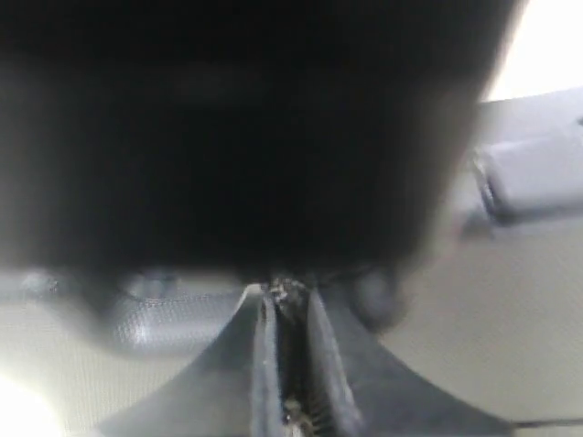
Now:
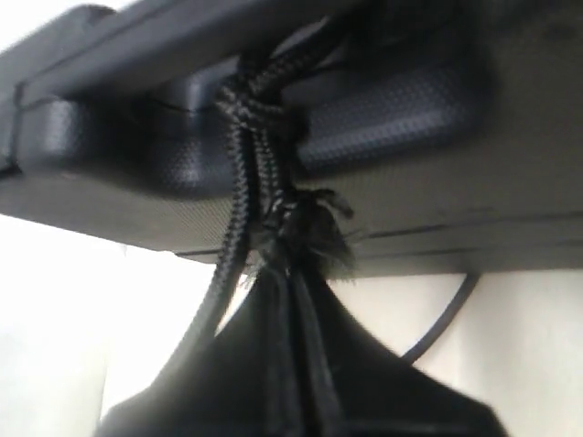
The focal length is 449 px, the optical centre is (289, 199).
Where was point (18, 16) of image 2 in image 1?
out of view
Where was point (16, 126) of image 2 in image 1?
out of view
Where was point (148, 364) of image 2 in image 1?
out of view
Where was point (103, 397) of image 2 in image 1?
out of view
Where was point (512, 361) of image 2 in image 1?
out of view
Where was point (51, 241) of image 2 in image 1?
out of view
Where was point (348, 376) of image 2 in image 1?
on the gripper
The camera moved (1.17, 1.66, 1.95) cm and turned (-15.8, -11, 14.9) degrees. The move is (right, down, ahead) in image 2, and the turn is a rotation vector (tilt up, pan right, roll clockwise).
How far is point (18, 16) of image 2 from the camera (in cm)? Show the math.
Same point in image 1: out of view, so can't triangulate
Depth by eye ~ 40.3 cm
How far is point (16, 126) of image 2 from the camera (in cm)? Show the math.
Same point in image 1: out of view, so can't triangulate
Depth by eye ~ 12.2 cm
